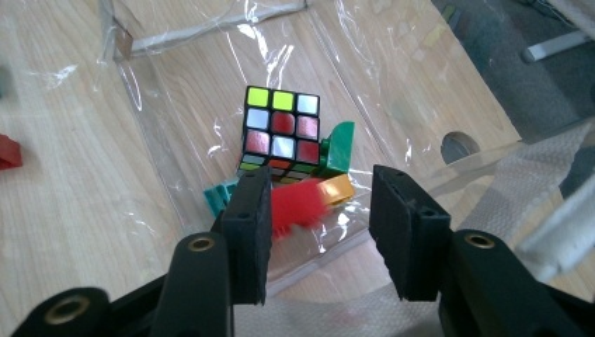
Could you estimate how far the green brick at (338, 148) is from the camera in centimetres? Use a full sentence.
Judging by eye, the green brick at (338, 148) is 25.5cm from the camera.
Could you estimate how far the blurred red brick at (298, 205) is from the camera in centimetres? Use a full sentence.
Judging by eye, the blurred red brick at (298, 205) is 22.2cm from the camera.
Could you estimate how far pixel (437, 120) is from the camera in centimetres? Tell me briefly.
Judging by eye, pixel (437, 120) is 32.6cm from the camera.
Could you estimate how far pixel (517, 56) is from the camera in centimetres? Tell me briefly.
Judging by eye, pixel (517, 56) is 130.9cm from the camera.
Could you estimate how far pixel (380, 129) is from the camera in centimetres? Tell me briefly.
Judging by eye, pixel (380, 129) is 30.7cm from the camera.
